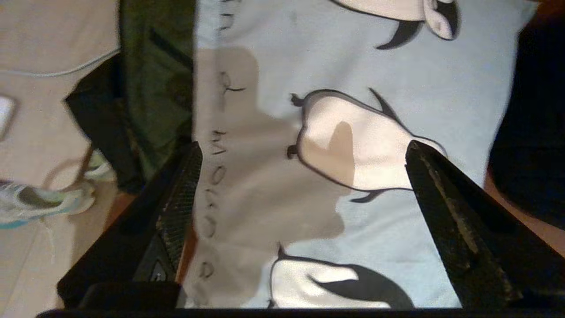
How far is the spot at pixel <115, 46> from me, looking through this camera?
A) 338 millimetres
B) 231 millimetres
A) 338 millimetres
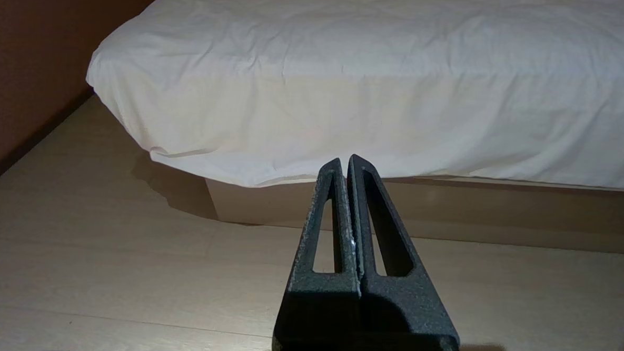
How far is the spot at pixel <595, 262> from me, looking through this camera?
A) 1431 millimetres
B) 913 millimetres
B) 913 millimetres
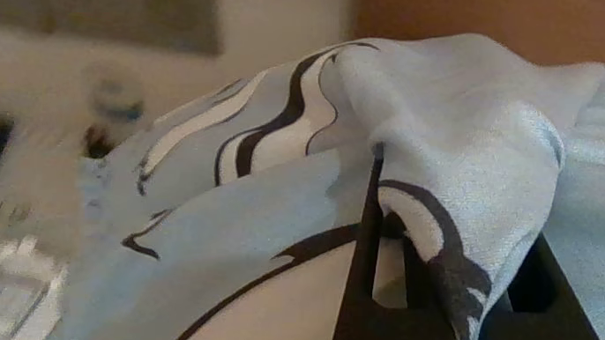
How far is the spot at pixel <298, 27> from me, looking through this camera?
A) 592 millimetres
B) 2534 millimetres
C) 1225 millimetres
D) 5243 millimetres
A) 592 millimetres
